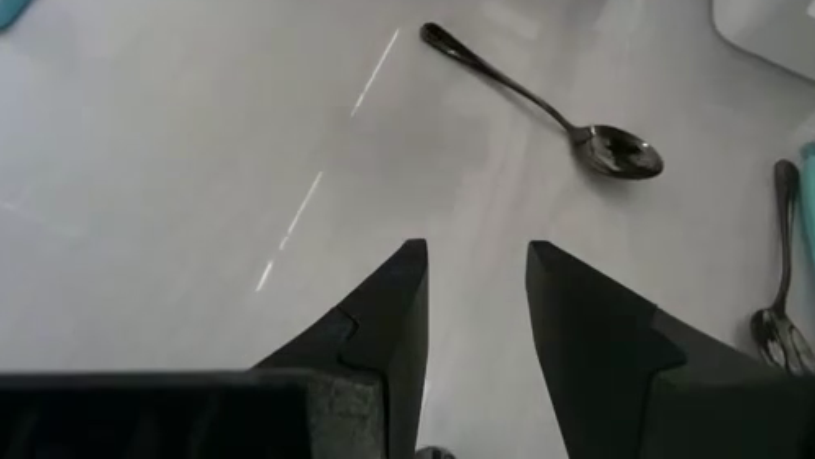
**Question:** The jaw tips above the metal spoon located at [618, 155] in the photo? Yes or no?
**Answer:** No

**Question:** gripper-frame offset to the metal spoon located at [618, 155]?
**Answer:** Right by 10 centimeters, down by 4 centimeters and forward by 20 centimeters

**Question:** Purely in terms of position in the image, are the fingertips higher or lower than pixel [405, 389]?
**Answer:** Higher

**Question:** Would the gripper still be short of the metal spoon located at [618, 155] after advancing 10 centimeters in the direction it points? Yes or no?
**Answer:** Yes

